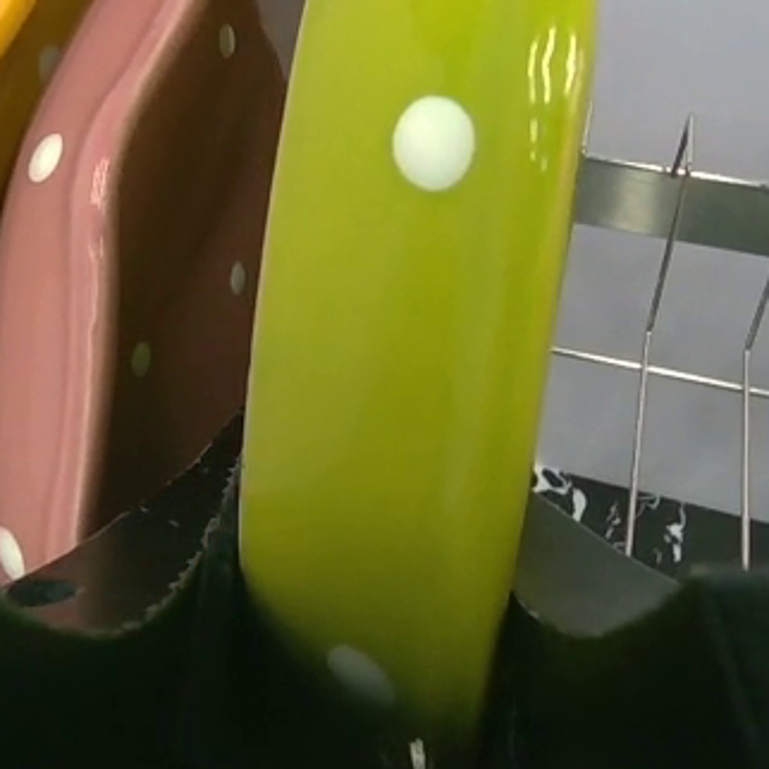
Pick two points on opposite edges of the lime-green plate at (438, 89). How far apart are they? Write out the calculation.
Real size ≈ 2.5 cm
Edges: (276, 186), (566, 230)
Size in pixels = √((566 - 276)² + (230 - 186)²) = 293 px
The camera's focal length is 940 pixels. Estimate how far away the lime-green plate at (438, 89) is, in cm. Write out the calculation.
Depth = focal length · real size / size in pixels = 940 · 2.5 / 293 = 8.0 cm
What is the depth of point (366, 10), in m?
0.078
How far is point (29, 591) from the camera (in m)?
0.075
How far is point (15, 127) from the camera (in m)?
0.122
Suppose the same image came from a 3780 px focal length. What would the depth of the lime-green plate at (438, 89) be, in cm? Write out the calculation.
Depth = focal length · real size / size in pixels = 3780 · 2.5 / 293 = 32.3 cm
